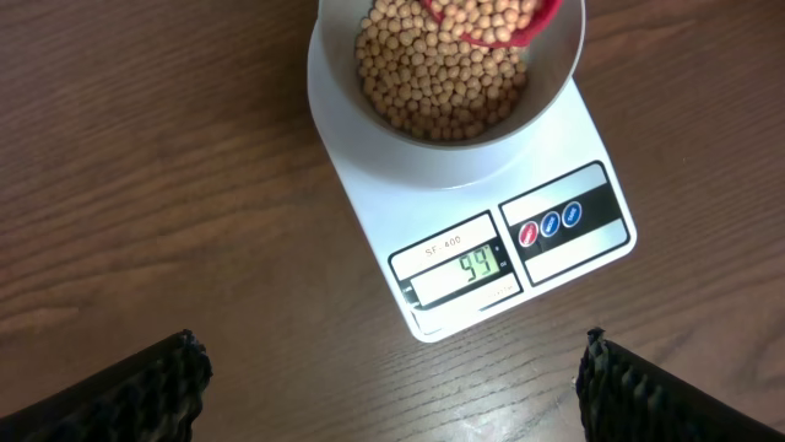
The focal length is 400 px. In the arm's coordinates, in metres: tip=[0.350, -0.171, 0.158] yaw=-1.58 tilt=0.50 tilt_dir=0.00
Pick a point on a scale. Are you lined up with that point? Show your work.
Scale: at (494, 220)
Spot straight below the gripper: (396, 289)
Offset right in the picture ≈ 0.059 m
Offset up in the picture ≈ 0.042 m
Picture right, in the arm's axes = (cos(yaw), sin(yaw)) = (cos(-1.58), sin(-1.58)) = (-0.009, -1.000)
Picture up, in the arm's axes = (-sin(yaw), cos(yaw)) = (1.000, -0.009)
Move = offset right · picture right + offset up · picture up = 0.059 · (-0.009, -1.000) + 0.042 · (1.000, -0.009) = (0.041, -0.059) m
New position = tip + move = (0.350, -0.171) + (0.041, -0.059) = (0.391, -0.230) m
Distance to move = √(0.041² + (-0.059)²) = 0.072 m
Lined up (within 0.02 m)? 0.072 ≥ 0.02, so no
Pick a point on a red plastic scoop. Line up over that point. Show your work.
Red plastic scoop: at (524, 34)
Spot straight below the gripper: (396, 289)
Offset right in the picture ≈ 0.065 m
Offset up in the picture ≈ 0.136 m
Picture right, in the arm's axes = (cos(yaw), sin(yaw)) = (cos(-1.58), sin(-1.58)) = (-0.009, -1.000)
Picture up, in the arm's axes = (-sin(yaw), cos(yaw)) = (1.000, -0.009)
Move = offset right · picture right + offset up · picture up = 0.065 · (-0.009, -1.000) + 0.136 · (1.000, -0.009) = (0.135, -0.066) m
New position = tip + move = (0.350, -0.171) + (0.135, -0.066) = (0.485, -0.237) m
Distance to move = √(0.135² + (-0.066)²) = 0.150 m
Already lined up (within 0.02 m)? 0.150 ≥ 0.02, so no
